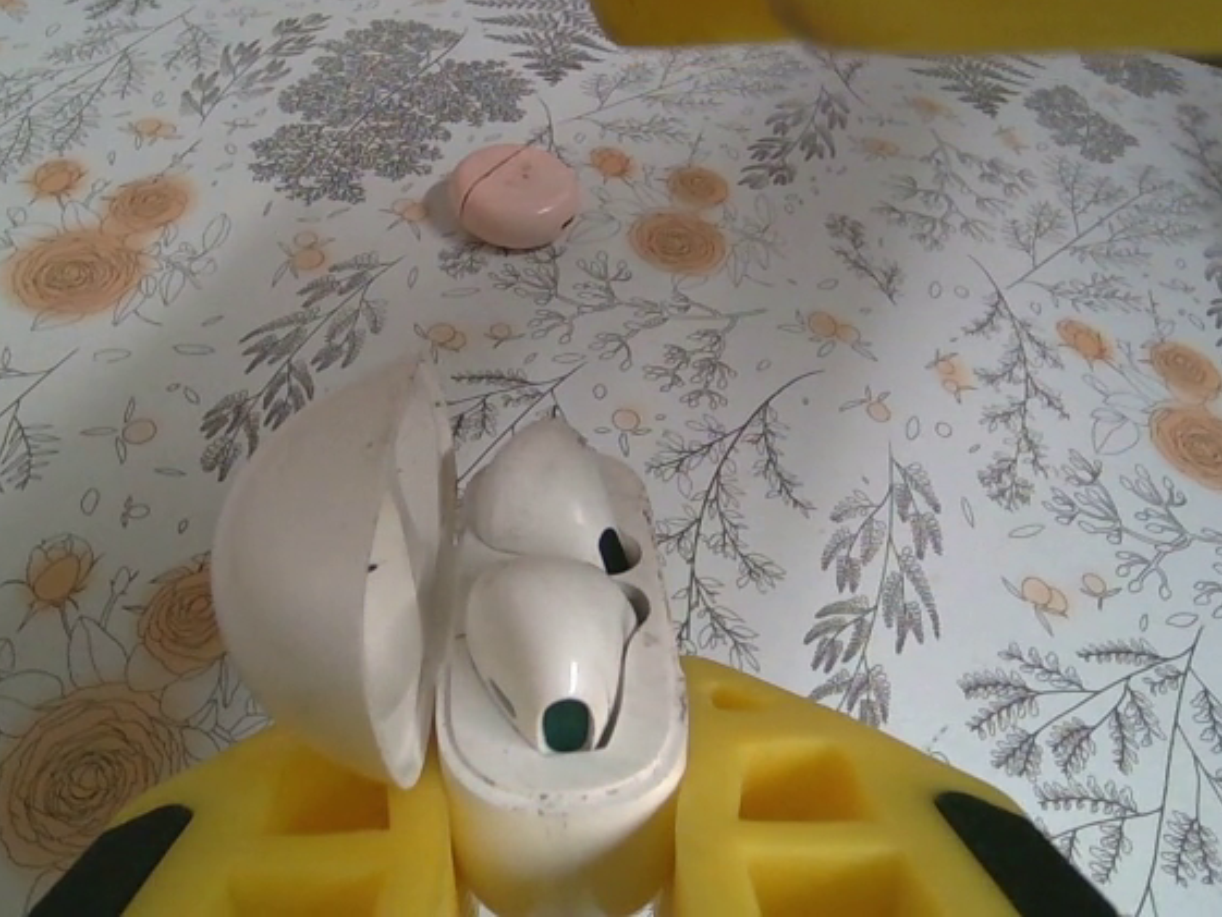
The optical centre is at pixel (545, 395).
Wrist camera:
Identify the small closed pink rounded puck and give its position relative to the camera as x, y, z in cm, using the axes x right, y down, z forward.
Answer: -1.2, -7.3, 31.4
